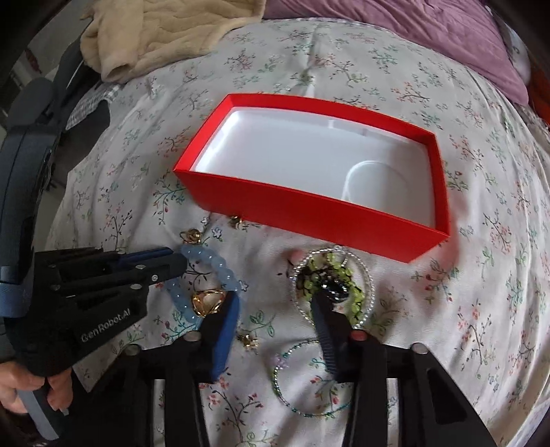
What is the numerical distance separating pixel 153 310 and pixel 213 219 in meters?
0.094

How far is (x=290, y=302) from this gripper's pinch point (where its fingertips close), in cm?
2.0

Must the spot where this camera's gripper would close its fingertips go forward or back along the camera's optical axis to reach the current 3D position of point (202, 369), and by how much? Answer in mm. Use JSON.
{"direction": "back", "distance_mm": 67}

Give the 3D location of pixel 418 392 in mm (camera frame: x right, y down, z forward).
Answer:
(47, 50, 45)

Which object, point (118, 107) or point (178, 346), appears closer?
point (178, 346)

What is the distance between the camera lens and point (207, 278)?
0.518 feet

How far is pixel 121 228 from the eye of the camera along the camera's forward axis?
185 millimetres

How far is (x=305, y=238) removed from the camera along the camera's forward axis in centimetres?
15.8

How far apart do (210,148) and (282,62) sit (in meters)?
0.222

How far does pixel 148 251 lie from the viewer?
15.1cm

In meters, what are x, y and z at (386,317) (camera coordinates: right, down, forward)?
(0.079, 0.054, 0.131)

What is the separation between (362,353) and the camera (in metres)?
0.066

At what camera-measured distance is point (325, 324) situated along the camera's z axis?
3.39 inches

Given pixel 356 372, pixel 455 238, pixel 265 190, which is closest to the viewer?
pixel 356 372

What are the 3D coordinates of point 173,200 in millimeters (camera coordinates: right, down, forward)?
(-96, -39, 180)

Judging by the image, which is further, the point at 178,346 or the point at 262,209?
the point at 262,209

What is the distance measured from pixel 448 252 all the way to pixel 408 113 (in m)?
0.172

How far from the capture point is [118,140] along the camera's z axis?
270mm

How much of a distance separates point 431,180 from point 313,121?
0.101 metres

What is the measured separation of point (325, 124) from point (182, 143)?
15.4 centimetres

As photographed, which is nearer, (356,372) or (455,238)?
(356,372)

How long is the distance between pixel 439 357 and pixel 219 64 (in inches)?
18.74

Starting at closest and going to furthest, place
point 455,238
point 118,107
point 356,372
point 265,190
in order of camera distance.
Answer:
point 356,372
point 265,190
point 455,238
point 118,107

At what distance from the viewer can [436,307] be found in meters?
0.122

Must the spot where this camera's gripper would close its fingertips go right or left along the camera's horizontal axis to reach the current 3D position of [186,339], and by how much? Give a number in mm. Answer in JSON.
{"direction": "left", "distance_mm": 37}

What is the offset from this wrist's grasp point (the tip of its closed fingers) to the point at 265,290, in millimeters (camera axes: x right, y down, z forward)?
(-8, -2, 21)

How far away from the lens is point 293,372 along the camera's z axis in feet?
0.420
